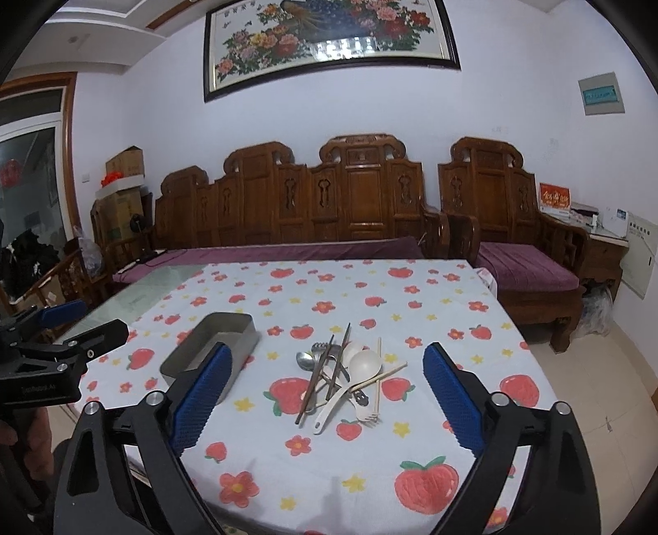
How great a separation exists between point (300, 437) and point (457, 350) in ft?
1.044

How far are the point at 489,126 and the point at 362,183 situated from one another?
0.947 metres

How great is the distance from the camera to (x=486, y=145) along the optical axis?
3.835ft

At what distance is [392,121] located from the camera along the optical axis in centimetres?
128.8

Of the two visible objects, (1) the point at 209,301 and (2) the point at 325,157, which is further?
(2) the point at 325,157

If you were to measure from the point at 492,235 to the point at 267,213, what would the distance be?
4.700 ft

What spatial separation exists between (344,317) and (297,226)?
42.68 inches

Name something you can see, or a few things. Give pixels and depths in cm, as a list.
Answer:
- matching armchair [514, 231]: 123.3 cm
- rectangular metal tin [199, 344]: 47.5 cm

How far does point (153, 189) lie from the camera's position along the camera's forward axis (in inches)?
70.74

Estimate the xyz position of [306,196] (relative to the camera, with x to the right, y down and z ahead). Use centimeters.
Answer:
(-12.8, -50.1, 150.8)

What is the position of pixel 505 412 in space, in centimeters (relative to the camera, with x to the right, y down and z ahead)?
(5.6, 4.3, 5.7)

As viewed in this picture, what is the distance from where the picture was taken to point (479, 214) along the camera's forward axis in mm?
1299

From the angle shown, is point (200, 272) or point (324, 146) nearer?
point (200, 272)

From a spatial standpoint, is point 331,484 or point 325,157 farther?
point 325,157

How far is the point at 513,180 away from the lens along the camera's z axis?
1181 mm

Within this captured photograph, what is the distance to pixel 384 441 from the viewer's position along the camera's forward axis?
278 mm

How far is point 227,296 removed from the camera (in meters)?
0.710

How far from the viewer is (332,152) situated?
55.95 inches
